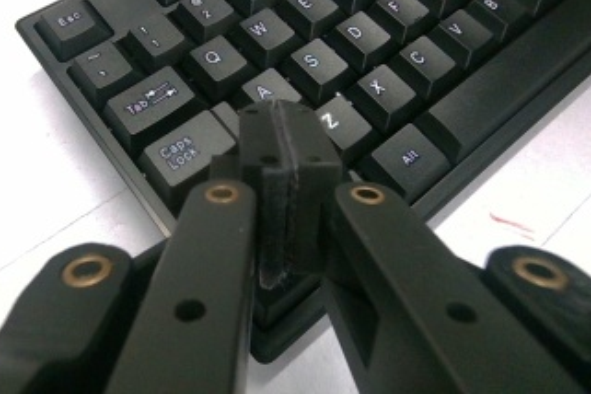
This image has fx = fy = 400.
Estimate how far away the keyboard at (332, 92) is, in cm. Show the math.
Real span ≈ 15.6 cm
Edge pixels: (63, 92), (566, 92)
Span in the image = 566 − 63 = 503 px
Depth = focal length × real span ÷ span in the image = 400 × 15.6 ÷ 503 = 12.4 cm
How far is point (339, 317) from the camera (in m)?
0.08
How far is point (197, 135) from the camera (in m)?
0.11
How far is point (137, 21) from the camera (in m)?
0.13
